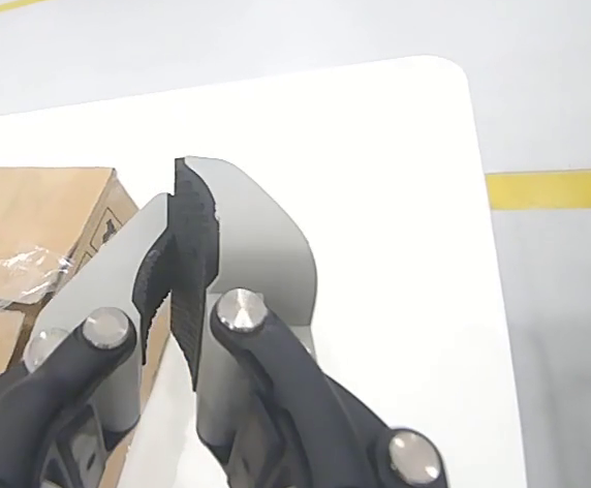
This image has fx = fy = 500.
- Which is further off, point (337, 369) or point (574, 321)?
a) point (337, 369) b) point (574, 321)
- b)
- Which one is deeper in the image, point (347, 337) or point (9, 352)?
a) point (347, 337) b) point (9, 352)
- a)
- What's the distance to point (527, 0) from the camera position?
a) 527.2cm b) 151.3cm c) 282.4cm
- b)
- Find the distance between point (21, 242) and the camera.
a) 32.0cm b) 7.2cm c) 15.2cm d) 67.2cm
- a)
- Please report the distance between the lens and point (88, 356).
a) 14.0cm b) 47.2cm c) 7.7cm d) 25.7cm
- c)
- If you stretched a string from point (21, 242) straight to point (347, 337), how long would it be?
a) 26.0cm b) 11.1cm c) 17.0cm
- a)
